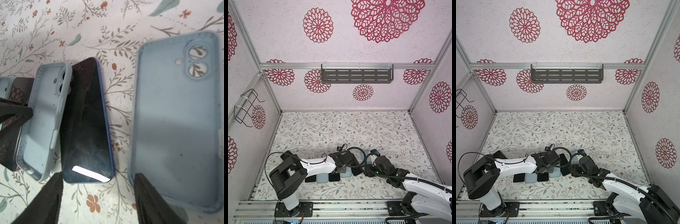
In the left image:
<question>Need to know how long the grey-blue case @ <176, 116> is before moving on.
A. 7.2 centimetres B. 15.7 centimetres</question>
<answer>B.</answer>
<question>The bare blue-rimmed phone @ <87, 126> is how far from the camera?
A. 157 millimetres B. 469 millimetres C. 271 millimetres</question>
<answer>A.</answer>
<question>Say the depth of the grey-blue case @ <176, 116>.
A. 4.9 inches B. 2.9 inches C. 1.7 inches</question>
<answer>A.</answer>
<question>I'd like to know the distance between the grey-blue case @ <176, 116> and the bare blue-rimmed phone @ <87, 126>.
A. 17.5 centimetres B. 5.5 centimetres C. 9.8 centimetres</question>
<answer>C.</answer>
